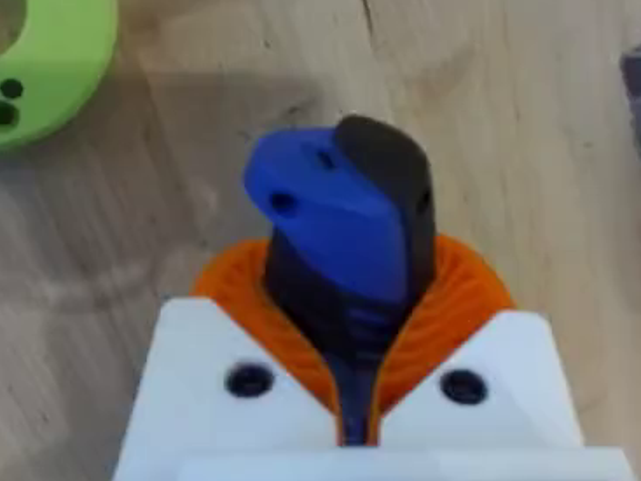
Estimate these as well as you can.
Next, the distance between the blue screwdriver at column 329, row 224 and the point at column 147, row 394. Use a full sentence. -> From the blue screwdriver at column 329, row 224 to the point at column 147, row 394 it is 55 mm.
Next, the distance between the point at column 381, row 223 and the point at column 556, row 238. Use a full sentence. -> From the point at column 381, row 223 to the point at column 556, row 238 it is 198 mm.
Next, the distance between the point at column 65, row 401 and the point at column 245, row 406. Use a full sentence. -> From the point at column 65, row 401 to the point at column 245, row 406 it is 129 mm.
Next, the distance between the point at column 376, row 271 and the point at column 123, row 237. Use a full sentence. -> From the point at column 376, row 271 to the point at column 123, row 237 it is 110 mm.
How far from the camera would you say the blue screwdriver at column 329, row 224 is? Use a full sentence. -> From the lens, the blue screwdriver at column 329, row 224 is about 152 mm away.
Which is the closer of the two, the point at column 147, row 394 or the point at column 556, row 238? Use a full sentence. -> The point at column 147, row 394 and the point at column 556, row 238 differ in depth, and the closer of them is the point at column 147, row 394.
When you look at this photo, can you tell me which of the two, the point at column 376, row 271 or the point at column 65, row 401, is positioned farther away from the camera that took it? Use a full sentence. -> Of the point at column 376, row 271 and the point at column 65, row 401, the camera is farther from the point at column 65, row 401.
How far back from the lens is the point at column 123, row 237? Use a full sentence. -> The point at column 123, row 237 sits 232 mm from the camera.
